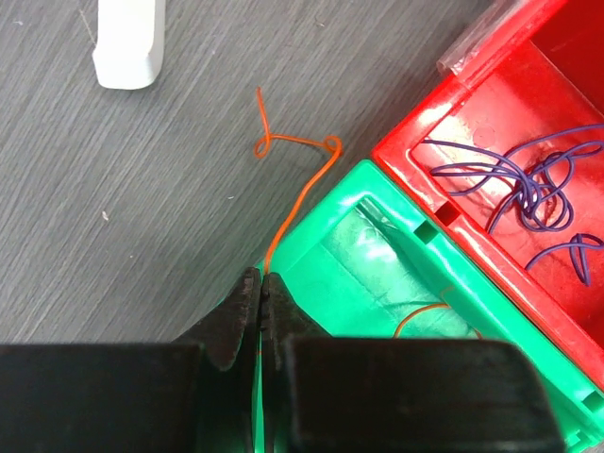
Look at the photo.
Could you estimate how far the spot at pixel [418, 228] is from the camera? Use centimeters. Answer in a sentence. The z-distance from the camera to the spot at pixel [418, 228] is 15.4 centimetres.
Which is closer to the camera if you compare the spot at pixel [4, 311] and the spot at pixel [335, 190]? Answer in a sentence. Weighing the spot at pixel [4, 311] against the spot at pixel [335, 190] for camera distance, the nearer is the spot at pixel [335, 190].
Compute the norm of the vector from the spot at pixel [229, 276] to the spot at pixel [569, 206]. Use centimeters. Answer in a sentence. The distance of the spot at pixel [229, 276] from the spot at pixel [569, 206] is about 18.6 centimetres.
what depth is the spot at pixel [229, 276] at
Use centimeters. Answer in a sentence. From the viewpoint of this photo, the spot at pixel [229, 276] is 23.4 centimetres away.
